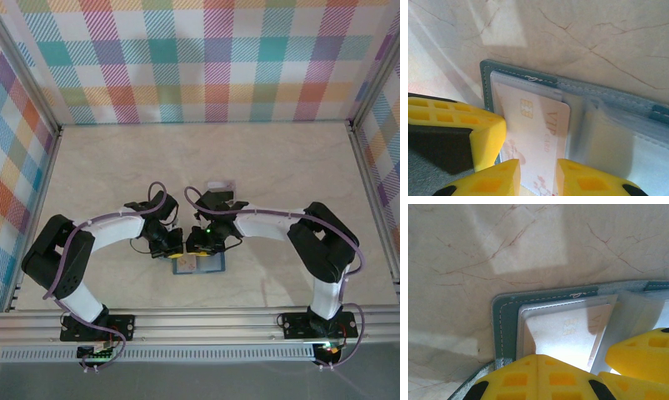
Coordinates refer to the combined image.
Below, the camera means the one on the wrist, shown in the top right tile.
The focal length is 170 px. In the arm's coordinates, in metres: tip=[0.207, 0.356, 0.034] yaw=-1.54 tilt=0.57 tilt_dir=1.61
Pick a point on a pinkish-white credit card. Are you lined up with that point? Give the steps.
Pinkish-white credit card: pixel (537, 125)
Spot straight below the gripper: (551, 151)
Gap right in the image ≈ -0.010 m
Gap up in the image ≈ 0.015 m
Image right, in the arm's axes = (cos(yaw), sin(yaw)) = (cos(-1.54), sin(-1.54)) = (0.031, -1.000)
Image up, in the arm's axes = (-sin(yaw), cos(yaw)) = (1.000, 0.031)
Move = gap right * image right + gap up * image up = -0.010 * (0.031, -1.000) + 0.015 * (1.000, 0.031) = (0.015, 0.010) m
New position = tip + move = (0.207, 0.356) + (0.015, 0.010) = (0.222, 0.366) m
Distance to move = sqrt(0.015^2 + 0.010^2) = 0.018 m
Lined up (within 0.02 m)? 0.018 < 0.02, so yes
